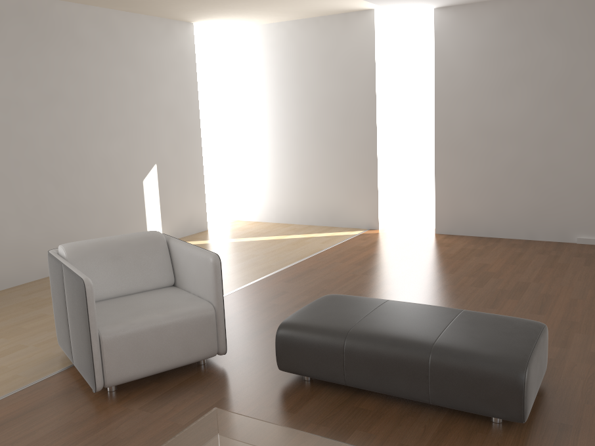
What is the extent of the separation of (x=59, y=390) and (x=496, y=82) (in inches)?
199

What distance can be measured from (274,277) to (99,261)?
197cm

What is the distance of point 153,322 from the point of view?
123 inches

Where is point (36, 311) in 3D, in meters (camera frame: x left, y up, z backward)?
(2.02, -0.69, -4.55)

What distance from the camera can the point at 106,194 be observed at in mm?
6129

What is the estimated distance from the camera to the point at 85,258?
3507 mm

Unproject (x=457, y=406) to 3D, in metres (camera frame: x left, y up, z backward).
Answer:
(-0.73, -0.83, -2.65)

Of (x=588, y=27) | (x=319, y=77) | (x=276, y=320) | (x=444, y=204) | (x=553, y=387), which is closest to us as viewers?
(x=553, y=387)

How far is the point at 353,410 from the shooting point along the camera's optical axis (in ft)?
9.27

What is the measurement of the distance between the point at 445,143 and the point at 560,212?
55.5 inches

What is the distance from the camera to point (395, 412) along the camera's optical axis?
110 inches

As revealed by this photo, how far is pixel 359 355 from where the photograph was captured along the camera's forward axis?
2.86m

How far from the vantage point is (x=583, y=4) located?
5.56 meters

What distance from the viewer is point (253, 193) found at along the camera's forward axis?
798cm

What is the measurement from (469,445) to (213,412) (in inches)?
43.6

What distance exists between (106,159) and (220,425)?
178 inches

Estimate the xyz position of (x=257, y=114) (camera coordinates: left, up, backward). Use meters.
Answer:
(0.53, 1.44, -7.71)

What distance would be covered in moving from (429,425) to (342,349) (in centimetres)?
54

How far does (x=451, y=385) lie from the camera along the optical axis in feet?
8.64

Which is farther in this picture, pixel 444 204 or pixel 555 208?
pixel 444 204

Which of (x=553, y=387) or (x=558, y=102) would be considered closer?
(x=553, y=387)

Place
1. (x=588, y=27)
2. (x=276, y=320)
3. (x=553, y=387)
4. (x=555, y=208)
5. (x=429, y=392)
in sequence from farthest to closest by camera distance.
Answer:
1. (x=555, y=208)
2. (x=588, y=27)
3. (x=276, y=320)
4. (x=553, y=387)
5. (x=429, y=392)

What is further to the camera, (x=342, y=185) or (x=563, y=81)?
(x=342, y=185)
